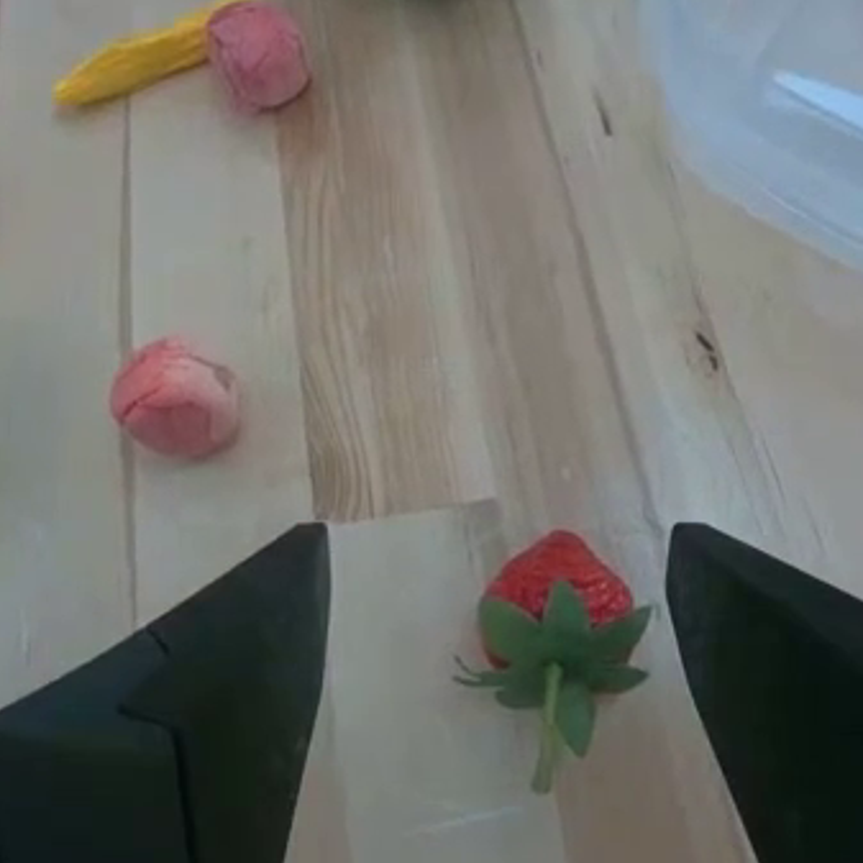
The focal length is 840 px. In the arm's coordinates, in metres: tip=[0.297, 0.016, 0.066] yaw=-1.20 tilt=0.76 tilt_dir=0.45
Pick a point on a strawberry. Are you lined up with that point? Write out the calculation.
Strawberry: pixel (559, 615)
Spot straight below the gripper: (500, 622)
Error right in the image: about 0.011 m
Error up in the image: about 0.001 m
Image right, in the arm's axes = (cos(yaw), sin(yaw)) = (cos(-1.20), sin(-1.20)) = (0.362, -0.932)
Image up, in the arm's axes = (-sin(yaw), cos(yaw)) = (0.932, 0.362)
Move = error right * image right + error up * image up = 0.011 * (0.362, -0.932) + 0.001 * (0.932, 0.362) = (0.005, -0.010) m
New position = tip + move = (0.297, 0.016) + (0.005, -0.010) = (0.302, 0.006) m
Length of the move = sqrt(0.005^2 + (-0.010)^2) = 0.011 m
Lined up (within 0.02 m)? 0.011 < 0.02, so yes
